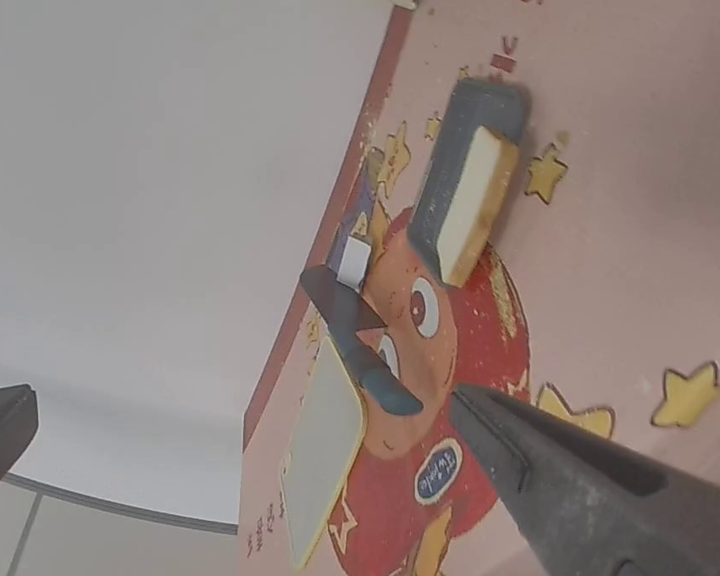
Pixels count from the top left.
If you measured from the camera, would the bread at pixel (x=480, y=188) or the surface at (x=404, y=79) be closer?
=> the bread at pixel (x=480, y=188)
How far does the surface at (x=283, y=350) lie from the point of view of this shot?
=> 75.3 centimeters
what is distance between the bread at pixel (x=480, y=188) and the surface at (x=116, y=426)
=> 116.3 centimeters
